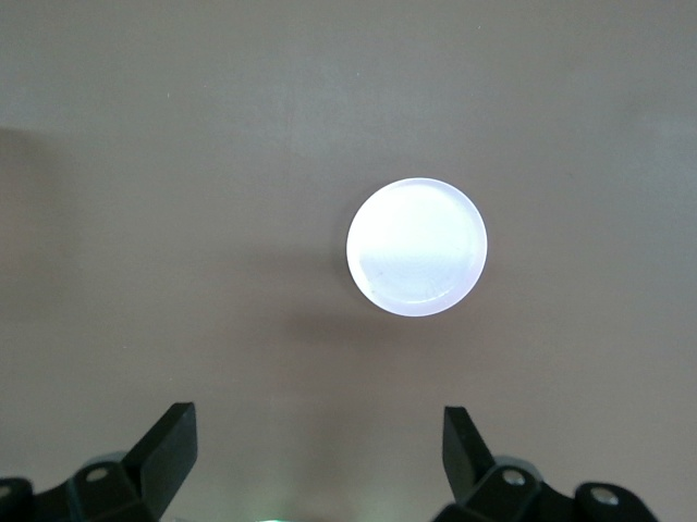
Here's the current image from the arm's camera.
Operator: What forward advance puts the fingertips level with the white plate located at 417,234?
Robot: 16.2 inches
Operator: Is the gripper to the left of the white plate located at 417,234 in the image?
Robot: Yes
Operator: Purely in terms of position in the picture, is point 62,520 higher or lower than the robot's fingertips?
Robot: Lower
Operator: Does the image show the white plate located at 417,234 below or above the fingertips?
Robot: Above
